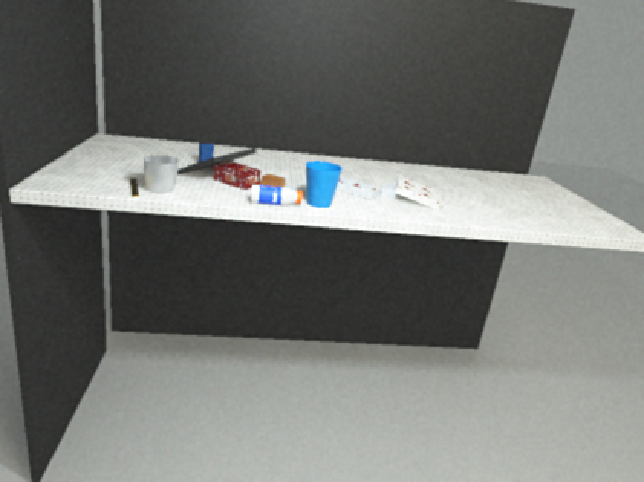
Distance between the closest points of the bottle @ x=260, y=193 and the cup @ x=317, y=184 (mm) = 16
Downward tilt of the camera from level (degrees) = 24
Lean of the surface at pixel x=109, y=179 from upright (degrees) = 90
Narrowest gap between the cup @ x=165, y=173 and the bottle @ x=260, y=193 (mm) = 180
